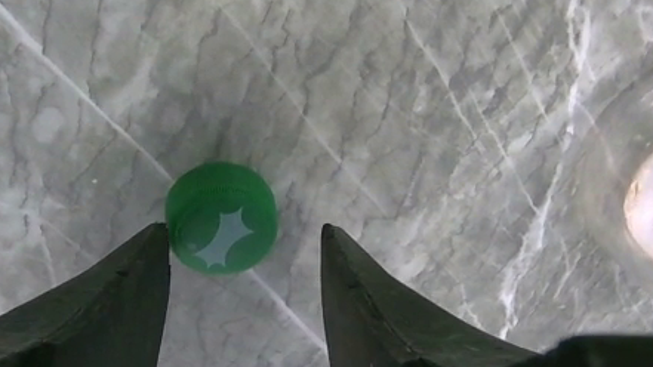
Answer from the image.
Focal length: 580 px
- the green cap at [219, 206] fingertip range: 1.1 cm
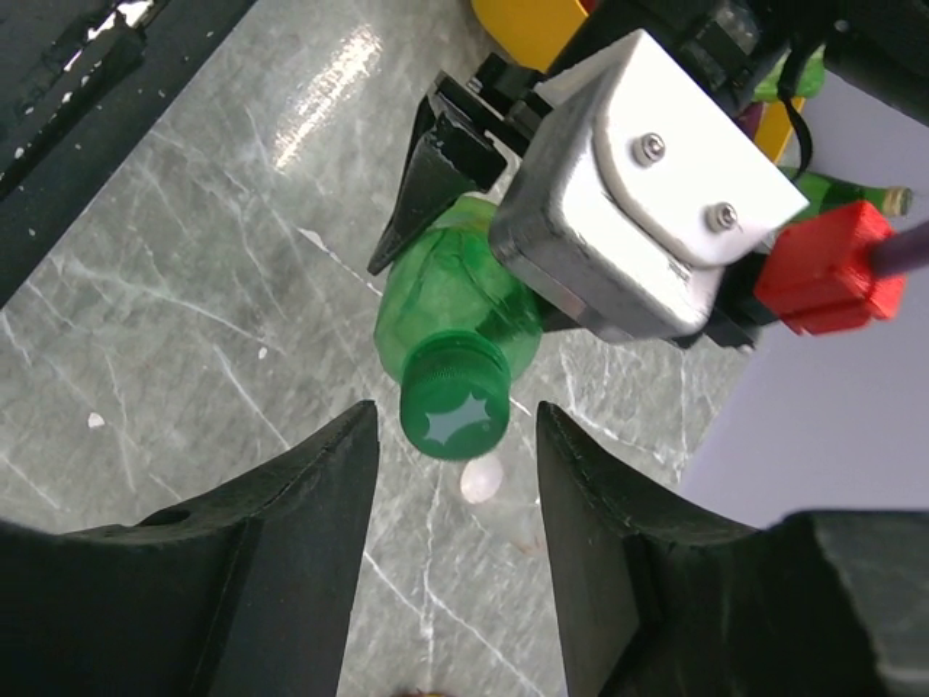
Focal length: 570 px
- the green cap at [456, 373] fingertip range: 1.1 cm
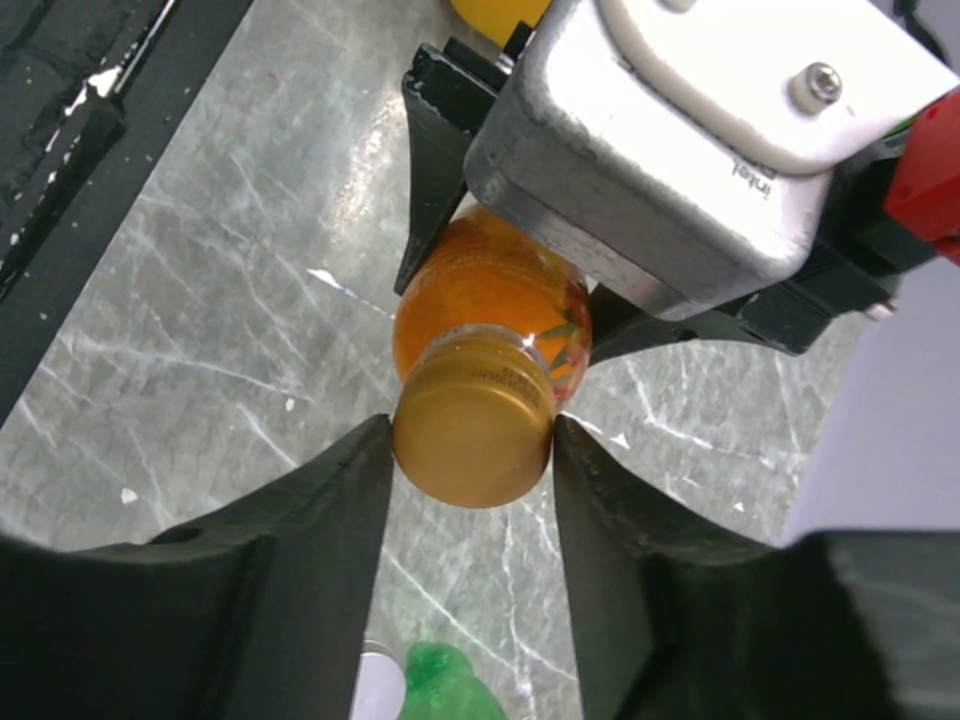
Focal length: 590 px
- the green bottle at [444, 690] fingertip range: 33.2 cm
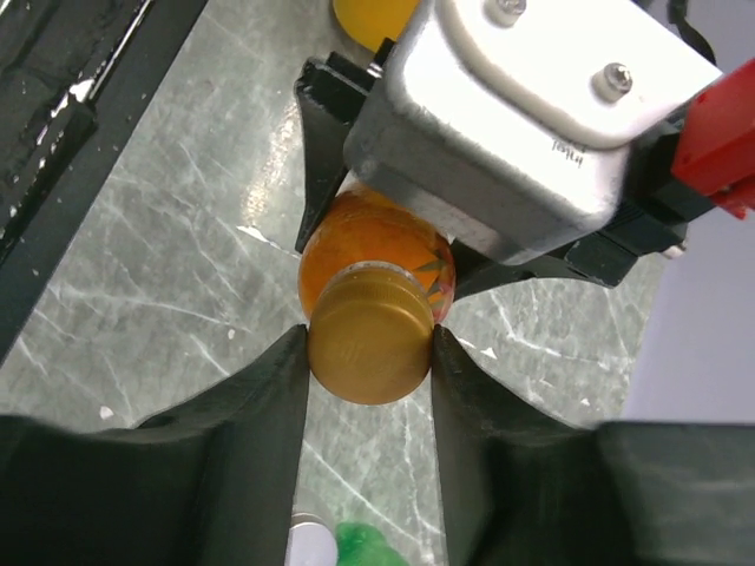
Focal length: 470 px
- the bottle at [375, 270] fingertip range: 2.2 cm
